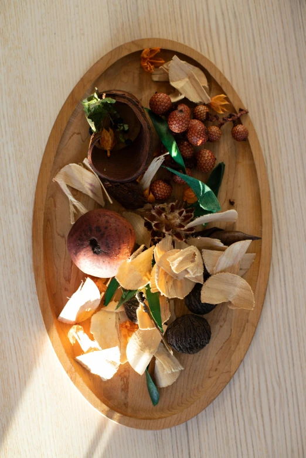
Tell me the distance from the viewpoint to the cluster of nuts at [188, 139].
[A] 55.9 centimeters [B] 26.0 centimeters
=> A
Tell me the distance from the camera to the reddish brown fruit at [100, 242].
[A] 16.4 centimeters [B] 52.4 centimeters [C] 24.2 centimeters [D] 35.6 centimeters
=> B
Give me the depth of the spot at pixel [270, 159].
[A] 30.3 centimeters [B] 59.4 centimeters [C] 15.4 centimeters
=> B
Find the distance between the spot at pixel [297, 41] and the camera.
[A] 60.5 centimeters [B] 38.8 centimeters
=> A
